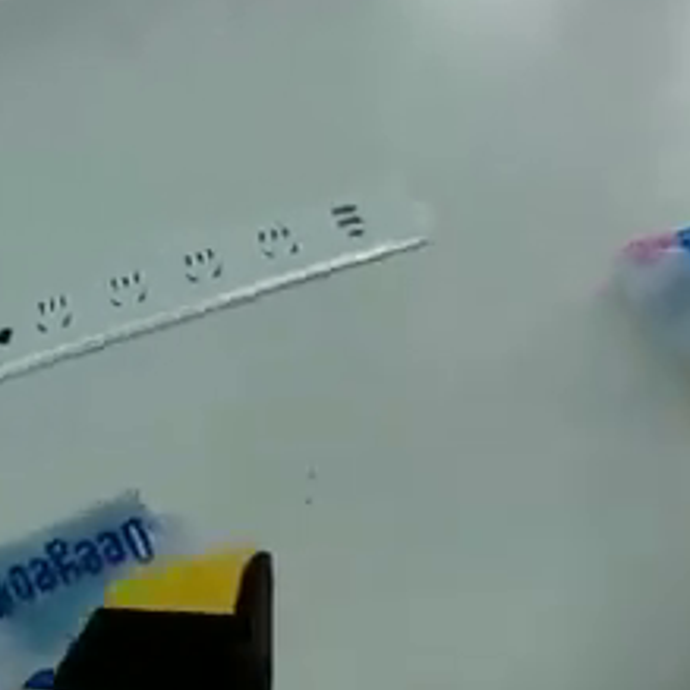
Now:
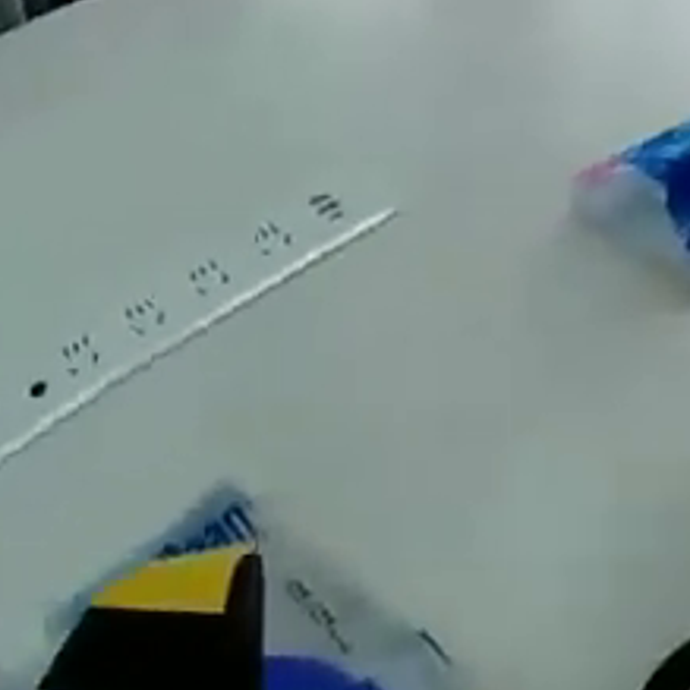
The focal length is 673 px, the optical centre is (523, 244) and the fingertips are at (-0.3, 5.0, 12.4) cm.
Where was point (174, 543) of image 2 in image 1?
[63, 540]
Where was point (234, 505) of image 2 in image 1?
[135, 518]
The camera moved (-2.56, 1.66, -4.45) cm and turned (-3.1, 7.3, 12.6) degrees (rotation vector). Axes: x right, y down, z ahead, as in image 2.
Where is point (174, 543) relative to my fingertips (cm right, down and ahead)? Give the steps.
Match in image 1: (63, 540)
Lens distortion: too large to triangulate
Estimated depth ≈ 20.9 cm
Right of the camera ≈ -13.1 cm
Down from the camera ≈ 11.2 cm
Offset = (right, down, depth) - fingertips = (-13.1, 11.2, 20.9) - (-0.3, 5.0, 12.4) = (-12.8, 6.2, 8.5) cm
Would closing now pinch that exact spot? no
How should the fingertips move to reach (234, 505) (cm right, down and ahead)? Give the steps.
Match in image 1: (135, 518)
Lens distortion: too large to triangulate
Estimated depth ≈ 22.7 cm
Right of the camera ≈ -11.1 cm
Down from the camera ≈ 10.0 cm
Offset = (right, down, depth) - fingertips = (-11.1, 10.0, 22.7) - (-0.3, 5.0, 12.4) = (-10.8, 5.0, 10.3) cm
Would closing now pinch that exact spot? no
